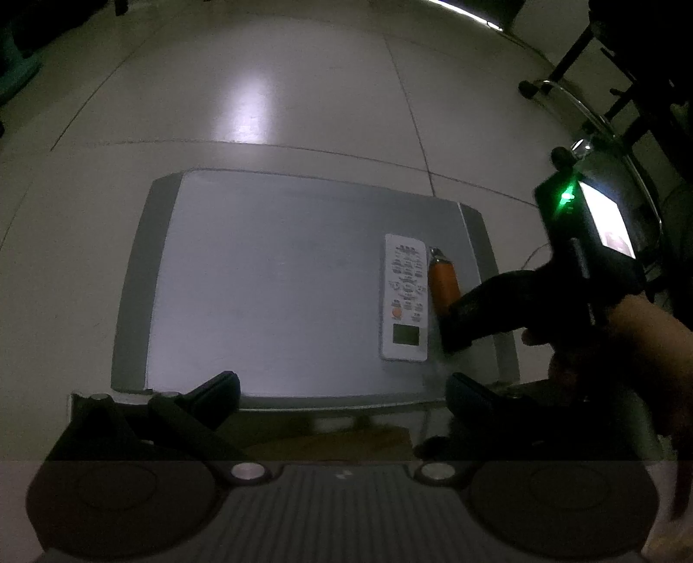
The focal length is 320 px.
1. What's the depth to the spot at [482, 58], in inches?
~32 inches
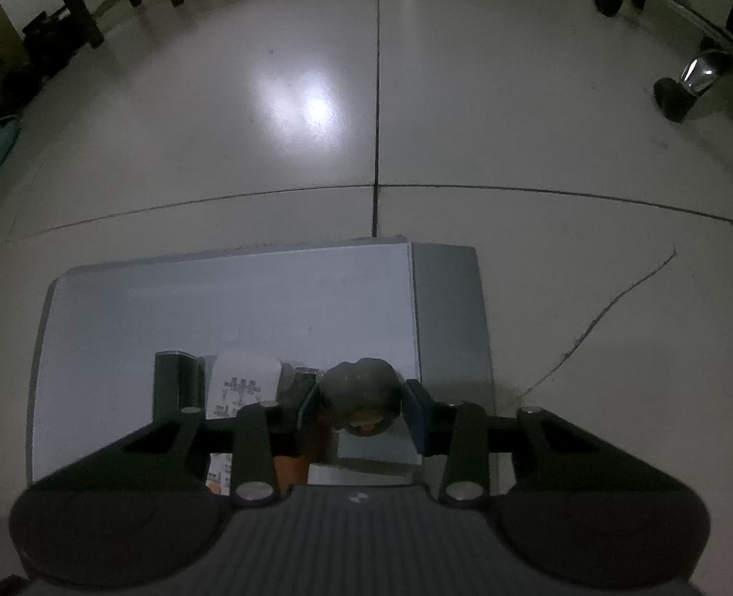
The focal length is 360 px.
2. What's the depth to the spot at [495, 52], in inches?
~14 inches
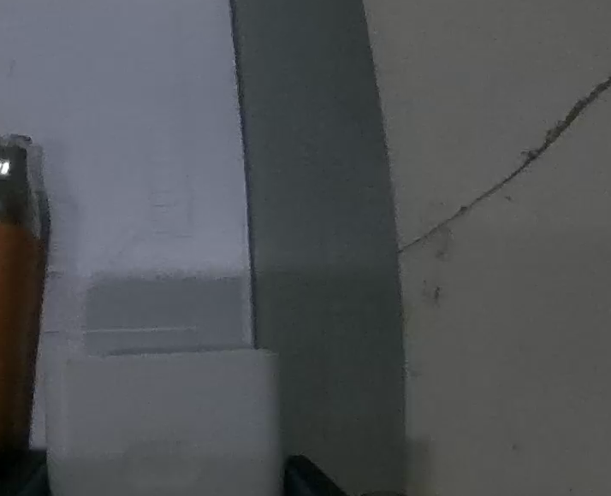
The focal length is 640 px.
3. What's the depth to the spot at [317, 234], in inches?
~8 inches
